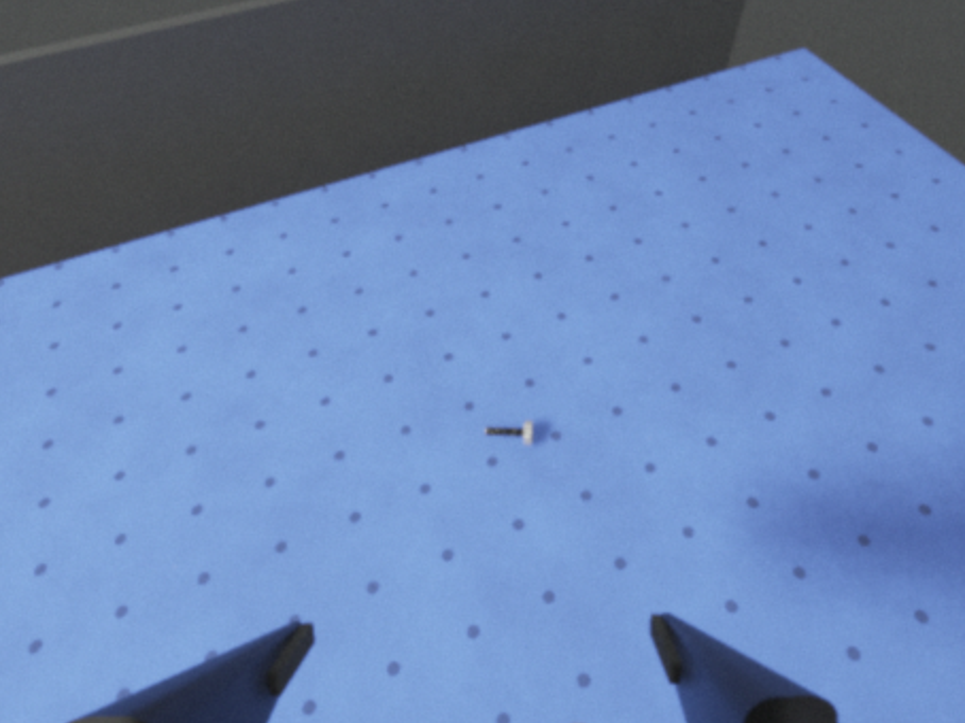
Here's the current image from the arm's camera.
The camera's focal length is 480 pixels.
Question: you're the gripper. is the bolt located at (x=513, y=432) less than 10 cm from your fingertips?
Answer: no

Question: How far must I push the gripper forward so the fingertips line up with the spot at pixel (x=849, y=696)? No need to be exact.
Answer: around 14 cm

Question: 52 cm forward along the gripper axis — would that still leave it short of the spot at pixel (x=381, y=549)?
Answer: no

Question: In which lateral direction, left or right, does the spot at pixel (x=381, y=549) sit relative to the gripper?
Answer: left

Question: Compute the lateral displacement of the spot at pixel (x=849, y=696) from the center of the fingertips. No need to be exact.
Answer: right 20 cm

